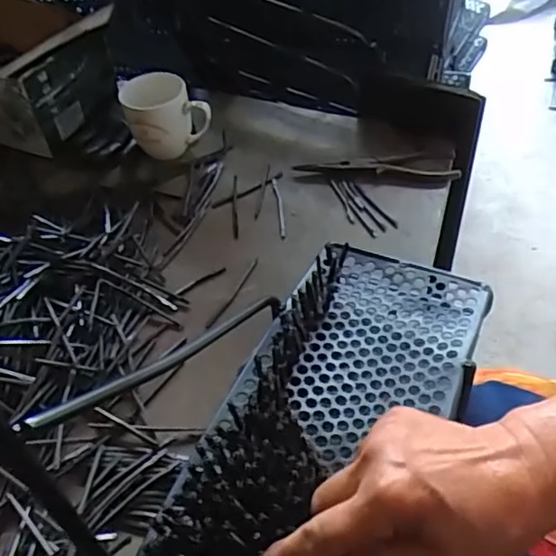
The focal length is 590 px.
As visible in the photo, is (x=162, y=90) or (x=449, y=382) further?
(x=162, y=90)

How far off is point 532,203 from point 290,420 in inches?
52.24

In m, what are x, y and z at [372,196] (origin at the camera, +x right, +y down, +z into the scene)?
(0.110, -0.095, 0.691)

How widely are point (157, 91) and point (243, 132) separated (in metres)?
0.131

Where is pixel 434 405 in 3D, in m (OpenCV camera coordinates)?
(0.108, 0.088, 0.409)

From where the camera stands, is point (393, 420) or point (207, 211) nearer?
point (393, 420)

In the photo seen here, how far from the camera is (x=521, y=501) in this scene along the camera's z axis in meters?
0.271

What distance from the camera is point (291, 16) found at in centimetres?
76.3

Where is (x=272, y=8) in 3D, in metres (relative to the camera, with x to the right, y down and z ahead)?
(-0.007, -0.343, 0.755)

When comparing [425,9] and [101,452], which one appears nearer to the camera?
[101,452]

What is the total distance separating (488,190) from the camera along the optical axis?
157.4 cm

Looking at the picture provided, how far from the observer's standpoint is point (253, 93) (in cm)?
92.6

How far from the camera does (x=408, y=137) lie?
31.12 inches

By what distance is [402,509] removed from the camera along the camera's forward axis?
265 mm

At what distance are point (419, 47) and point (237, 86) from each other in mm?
278

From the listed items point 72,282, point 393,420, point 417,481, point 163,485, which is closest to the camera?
point 417,481

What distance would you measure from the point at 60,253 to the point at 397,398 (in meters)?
0.391

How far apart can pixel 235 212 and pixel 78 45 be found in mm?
320

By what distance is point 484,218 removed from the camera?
149.1 centimetres

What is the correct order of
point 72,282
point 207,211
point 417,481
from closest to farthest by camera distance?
point 417,481
point 72,282
point 207,211

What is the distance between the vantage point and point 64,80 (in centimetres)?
77.1

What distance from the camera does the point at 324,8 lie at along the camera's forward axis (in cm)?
74.8

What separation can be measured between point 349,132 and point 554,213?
894 mm
